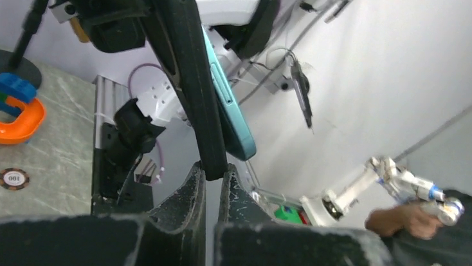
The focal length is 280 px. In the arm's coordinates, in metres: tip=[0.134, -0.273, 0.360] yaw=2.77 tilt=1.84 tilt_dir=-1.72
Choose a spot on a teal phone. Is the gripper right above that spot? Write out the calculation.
Teal phone: at (240, 143)
Going straight down, the gripper lands at: (217, 168)
Gap right in the image: about 0.001 m
Gap up in the image: about 0.004 m
Image right, in the arm's axes = (cos(yaw), sin(yaw)) = (cos(2.77), sin(2.77)) = (-0.932, 0.363)
Image up, in the arm's axes = (-sin(yaw), cos(yaw)) = (-0.363, -0.932)
Move = gap right * image right + gap up * image up = 0.001 * (-0.932, 0.363) + 0.004 * (-0.363, -0.932) = (-0.002, -0.003) m
Goal = tip + move = (0.134, -0.273) + (-0.002, -0.003) = (0.132, -0.276) m
Length of the move = sqrt((-0.002)^2 + (-0.003)^2) = 0.004 m
Lined up (within 0.02 m)? 0.004 < 0.02, so yes
